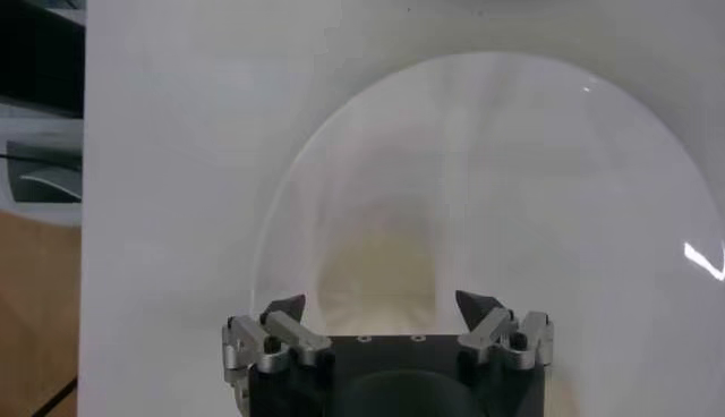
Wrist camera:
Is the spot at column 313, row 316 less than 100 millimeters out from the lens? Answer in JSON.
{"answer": false}

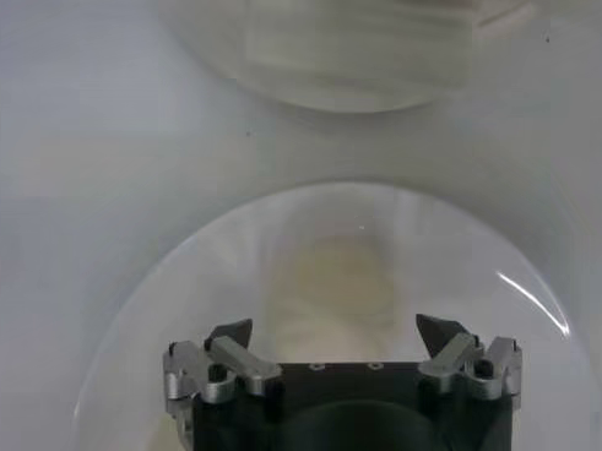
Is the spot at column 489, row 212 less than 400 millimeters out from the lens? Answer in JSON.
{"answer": true}

